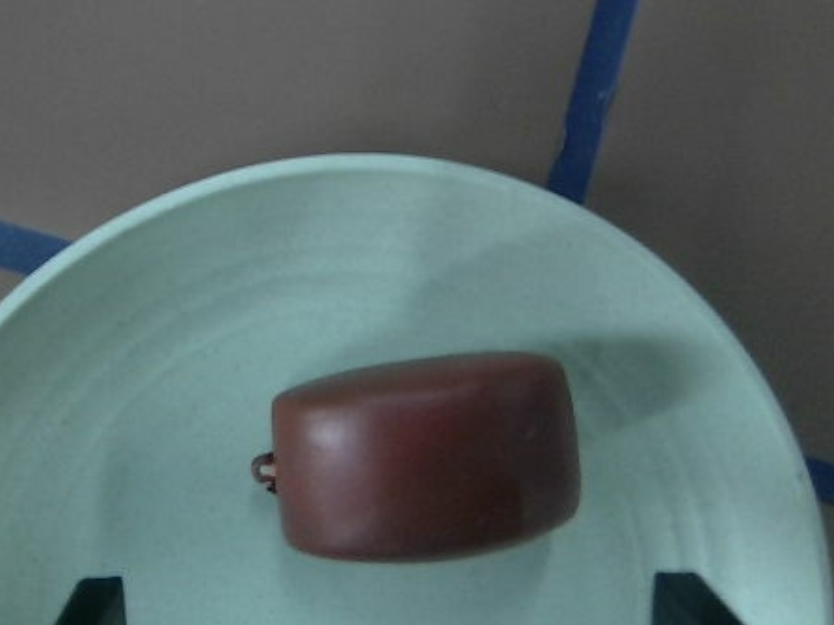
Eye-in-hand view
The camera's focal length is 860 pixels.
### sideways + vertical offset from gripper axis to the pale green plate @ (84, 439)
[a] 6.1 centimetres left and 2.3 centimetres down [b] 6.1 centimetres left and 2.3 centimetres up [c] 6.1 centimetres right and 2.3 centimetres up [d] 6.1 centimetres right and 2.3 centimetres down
b

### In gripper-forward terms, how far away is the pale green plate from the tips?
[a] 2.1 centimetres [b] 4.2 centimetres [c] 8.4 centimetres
a

